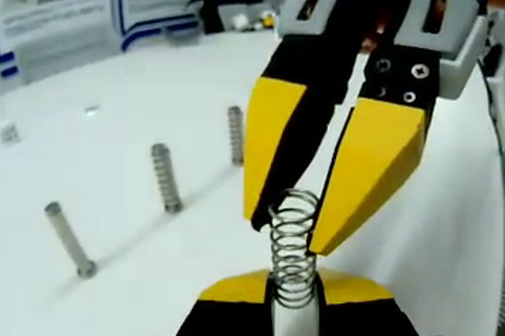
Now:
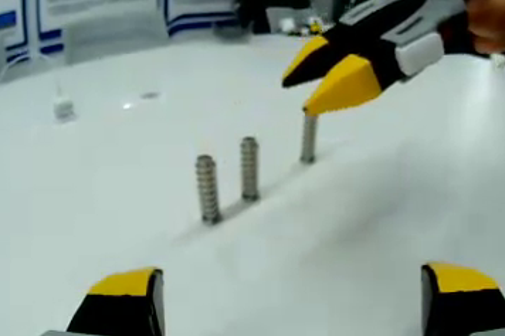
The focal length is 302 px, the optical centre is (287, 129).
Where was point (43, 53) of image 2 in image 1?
[3, 76]
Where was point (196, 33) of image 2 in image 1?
[149, 40]
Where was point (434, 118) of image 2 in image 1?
hidden
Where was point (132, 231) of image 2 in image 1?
[64, 253]
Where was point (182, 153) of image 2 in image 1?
[117, 166]
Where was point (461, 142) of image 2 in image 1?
hidden
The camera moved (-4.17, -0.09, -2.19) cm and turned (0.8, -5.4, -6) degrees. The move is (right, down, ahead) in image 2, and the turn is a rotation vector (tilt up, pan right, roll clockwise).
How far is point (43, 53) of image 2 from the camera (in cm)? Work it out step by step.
Same point in image 1: (3, 76)
Lens distortion: too large to triangulate
Estimated depth ≈ 147.3 cm
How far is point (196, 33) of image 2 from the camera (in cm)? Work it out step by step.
Same point in image 1: (149, 40)
Lens distortion: too large to triangulate
Estimated depth ≈ 238.3 cm
